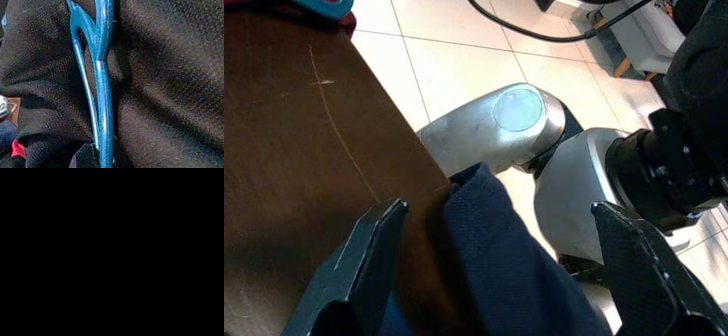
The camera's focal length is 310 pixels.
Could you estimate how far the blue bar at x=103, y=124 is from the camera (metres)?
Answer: 0.084 metres.
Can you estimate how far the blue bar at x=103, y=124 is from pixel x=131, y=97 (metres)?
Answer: 0.012 metres.
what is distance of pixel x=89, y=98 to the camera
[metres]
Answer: 0.097 metres.
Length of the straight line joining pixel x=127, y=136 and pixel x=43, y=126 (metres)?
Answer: 0.040 metres.
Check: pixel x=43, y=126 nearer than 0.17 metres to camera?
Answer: Yes.
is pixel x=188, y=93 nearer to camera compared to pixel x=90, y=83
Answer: Yes.
